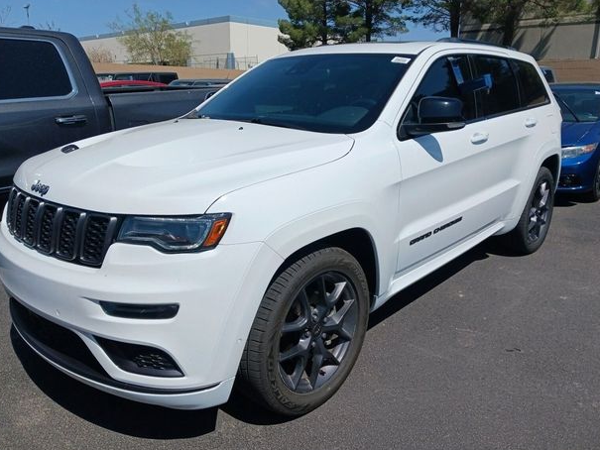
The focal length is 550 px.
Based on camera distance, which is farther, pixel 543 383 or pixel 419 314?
pixel 419 314

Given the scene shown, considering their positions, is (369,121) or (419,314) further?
(419,314)

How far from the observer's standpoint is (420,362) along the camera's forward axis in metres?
3.32

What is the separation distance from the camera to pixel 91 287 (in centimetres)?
220

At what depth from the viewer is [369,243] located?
2960mm

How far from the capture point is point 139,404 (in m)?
2.90

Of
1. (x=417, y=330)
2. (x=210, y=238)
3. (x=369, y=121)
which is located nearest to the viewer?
(x=210, y=238)

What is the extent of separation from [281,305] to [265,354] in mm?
221

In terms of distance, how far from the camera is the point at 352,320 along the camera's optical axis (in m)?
2.97

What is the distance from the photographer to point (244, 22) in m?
70.2

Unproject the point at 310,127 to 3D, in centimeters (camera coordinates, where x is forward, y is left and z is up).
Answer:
(316, -6, 56)

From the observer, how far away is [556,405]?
2905 mm

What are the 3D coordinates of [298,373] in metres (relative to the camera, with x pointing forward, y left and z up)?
(2.74, 0.01, -0.73)

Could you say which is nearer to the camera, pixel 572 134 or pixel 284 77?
pixel 284 77

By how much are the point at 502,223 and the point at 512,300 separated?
0.65 meters

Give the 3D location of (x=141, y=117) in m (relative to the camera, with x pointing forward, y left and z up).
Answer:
(5.48, 1.57, 1.06)

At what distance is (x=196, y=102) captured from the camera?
6.13m

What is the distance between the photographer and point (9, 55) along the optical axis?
4675 millimetres

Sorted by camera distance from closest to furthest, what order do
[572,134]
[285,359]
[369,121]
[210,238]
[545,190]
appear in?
[210,238], [285,359], [369,121], [545,190], [572,134]

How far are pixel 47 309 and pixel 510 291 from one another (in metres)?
3.41

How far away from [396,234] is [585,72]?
1033 inches

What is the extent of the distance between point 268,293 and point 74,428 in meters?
1.21

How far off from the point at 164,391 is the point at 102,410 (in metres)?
0.77
